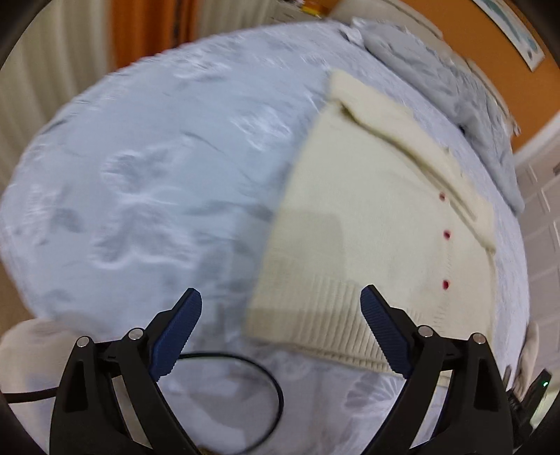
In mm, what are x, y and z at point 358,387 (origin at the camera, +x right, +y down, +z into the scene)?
(73, 148, 150)

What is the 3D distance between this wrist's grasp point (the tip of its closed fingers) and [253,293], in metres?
0.04

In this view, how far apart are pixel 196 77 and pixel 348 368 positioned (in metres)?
0.39

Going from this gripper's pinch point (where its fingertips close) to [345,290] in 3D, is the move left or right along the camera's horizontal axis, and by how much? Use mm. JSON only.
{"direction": "right", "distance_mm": 55}

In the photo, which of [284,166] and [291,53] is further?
[291,53]

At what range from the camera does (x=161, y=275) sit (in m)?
0.14

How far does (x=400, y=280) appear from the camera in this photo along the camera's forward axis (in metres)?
0.19

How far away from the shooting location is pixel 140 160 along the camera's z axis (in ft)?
0.55

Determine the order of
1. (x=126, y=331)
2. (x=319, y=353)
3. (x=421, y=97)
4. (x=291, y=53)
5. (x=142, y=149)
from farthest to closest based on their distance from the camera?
(x=421, y=97) > (x=291, y=53) > (x=142, y=149) > (x=319, y=353) > (x=126, y=331)

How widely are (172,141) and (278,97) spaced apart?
164mm

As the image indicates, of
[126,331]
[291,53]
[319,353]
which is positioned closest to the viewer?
[126,331]

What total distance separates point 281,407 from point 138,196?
212 millimetres

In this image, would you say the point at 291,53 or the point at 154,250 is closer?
the point at 154,250

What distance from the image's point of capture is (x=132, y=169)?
163mm

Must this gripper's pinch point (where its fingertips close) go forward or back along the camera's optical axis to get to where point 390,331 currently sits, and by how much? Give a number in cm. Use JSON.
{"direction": "back", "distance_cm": 5.4}

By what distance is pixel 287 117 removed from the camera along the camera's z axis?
25.0cm

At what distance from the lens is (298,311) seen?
153mm

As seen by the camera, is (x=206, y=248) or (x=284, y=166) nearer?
(x=206, y=248)

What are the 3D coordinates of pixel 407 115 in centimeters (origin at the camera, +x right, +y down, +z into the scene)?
(28.8, -25.4, 37.4)

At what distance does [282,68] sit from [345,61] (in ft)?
0.96

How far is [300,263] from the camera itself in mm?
167

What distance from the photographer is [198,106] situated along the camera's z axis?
0.21 metres

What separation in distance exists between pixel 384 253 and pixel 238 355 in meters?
0.16

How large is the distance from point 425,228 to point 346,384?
0.689ft

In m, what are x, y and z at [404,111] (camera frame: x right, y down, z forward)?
(0.292, -0.275, 0.389)

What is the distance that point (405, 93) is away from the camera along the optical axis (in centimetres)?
53.4

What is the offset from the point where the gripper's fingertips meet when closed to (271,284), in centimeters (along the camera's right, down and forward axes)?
(-0.6, 0.6, 2.3)
